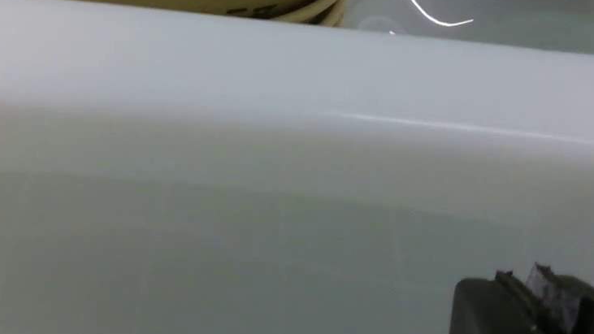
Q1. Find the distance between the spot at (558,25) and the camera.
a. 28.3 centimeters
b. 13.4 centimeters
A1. a

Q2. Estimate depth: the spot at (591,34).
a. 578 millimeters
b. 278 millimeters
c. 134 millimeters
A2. b

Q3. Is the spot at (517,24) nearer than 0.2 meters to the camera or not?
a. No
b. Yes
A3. a

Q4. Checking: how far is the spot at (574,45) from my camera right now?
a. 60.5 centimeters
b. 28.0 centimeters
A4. b

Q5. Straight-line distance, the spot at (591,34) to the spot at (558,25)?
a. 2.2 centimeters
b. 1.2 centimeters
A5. b

